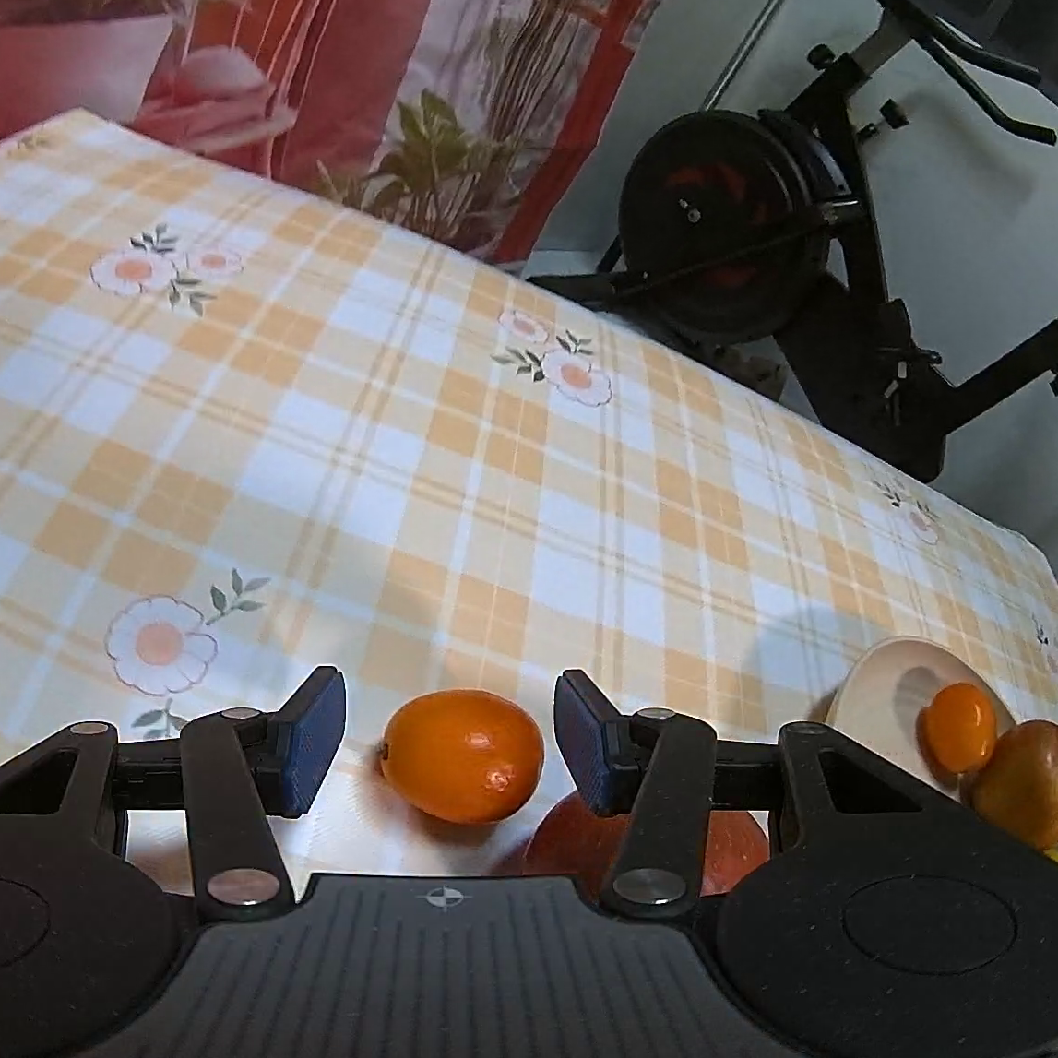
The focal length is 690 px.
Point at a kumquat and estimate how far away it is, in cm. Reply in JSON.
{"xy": [463, 755], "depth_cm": 15.5}
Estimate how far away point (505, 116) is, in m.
0.695
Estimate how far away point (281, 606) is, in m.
0.198
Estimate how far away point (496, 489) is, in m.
0.258
